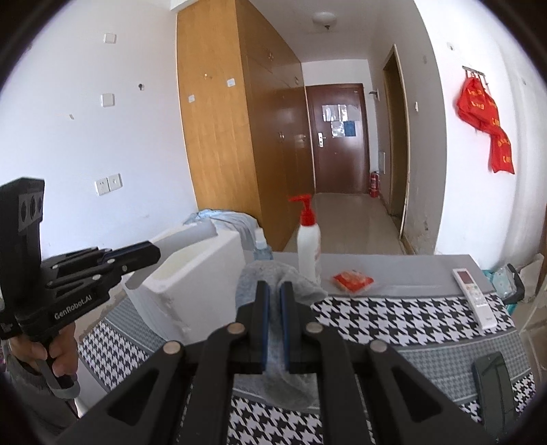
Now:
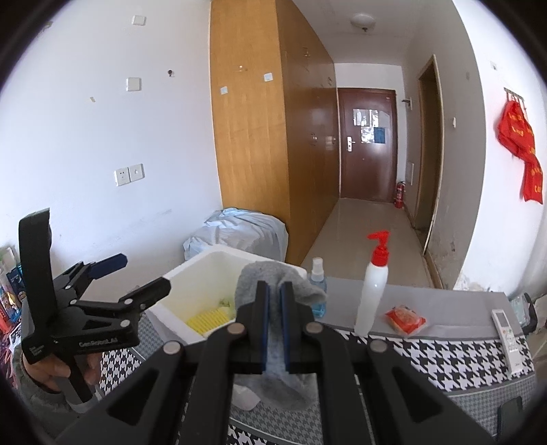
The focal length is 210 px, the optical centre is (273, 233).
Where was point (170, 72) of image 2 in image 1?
[140, 86]
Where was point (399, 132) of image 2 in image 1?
[369, 124]
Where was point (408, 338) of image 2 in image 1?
[355, 297]
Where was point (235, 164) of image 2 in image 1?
[206, 167]
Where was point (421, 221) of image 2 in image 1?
[396, 207]
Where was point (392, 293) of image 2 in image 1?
[341, 260]
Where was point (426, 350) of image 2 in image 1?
[375, 307]
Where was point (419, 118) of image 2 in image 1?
[386, 107]
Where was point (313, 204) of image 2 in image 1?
[285, 200]
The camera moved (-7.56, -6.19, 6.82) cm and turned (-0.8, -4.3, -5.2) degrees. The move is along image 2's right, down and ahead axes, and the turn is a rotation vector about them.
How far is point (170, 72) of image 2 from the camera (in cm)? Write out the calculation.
In image 1: (140, 86)
Lens distortion: too large to triangulate
Depth ~ 92.2 cm
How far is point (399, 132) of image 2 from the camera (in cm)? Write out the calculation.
In image 1: (369, 124)
Lens distortion: too large to triangulate
Depth ~ 277.3 cm
